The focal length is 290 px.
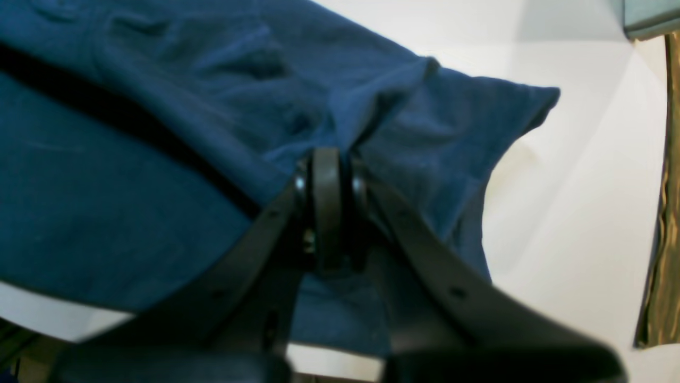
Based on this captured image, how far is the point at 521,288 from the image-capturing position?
242 millimetres

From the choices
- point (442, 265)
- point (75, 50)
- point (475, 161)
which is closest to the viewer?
point (442, 265)

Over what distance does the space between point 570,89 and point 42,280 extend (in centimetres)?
39.4

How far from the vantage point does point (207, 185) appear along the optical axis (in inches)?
6.16

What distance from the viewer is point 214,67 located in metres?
0.16

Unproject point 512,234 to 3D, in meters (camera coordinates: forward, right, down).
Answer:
(0.240, 0.142, 0.035)

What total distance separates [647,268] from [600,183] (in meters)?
0.11

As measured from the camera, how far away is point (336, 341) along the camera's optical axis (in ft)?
0.59

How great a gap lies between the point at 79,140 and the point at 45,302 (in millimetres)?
79

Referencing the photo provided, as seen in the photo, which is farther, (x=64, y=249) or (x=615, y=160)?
(x=615, y=160)

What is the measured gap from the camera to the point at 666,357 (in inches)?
12.02

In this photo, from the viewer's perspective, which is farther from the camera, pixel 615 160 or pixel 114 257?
pixel 615 160

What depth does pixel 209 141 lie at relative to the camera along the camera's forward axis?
5.65 inches

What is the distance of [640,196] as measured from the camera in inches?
11.38

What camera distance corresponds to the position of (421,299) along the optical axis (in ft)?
0.21

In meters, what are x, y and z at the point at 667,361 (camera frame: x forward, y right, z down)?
(0.306, 0.354, 0.184)

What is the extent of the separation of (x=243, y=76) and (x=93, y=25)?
71 millimetres

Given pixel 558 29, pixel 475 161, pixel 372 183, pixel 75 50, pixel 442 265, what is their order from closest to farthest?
pixel 442 265, pixel 372 183, pixel 75 50, pixel 475 161, pixel 558 29

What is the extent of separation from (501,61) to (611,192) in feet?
0.56

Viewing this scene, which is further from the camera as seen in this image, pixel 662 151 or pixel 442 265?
pixel 662 151

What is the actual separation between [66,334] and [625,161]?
449 millimetres

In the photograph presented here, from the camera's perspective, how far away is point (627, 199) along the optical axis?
0.928 feet

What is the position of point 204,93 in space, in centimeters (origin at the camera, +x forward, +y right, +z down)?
(15.4, -7.2, -5.2)
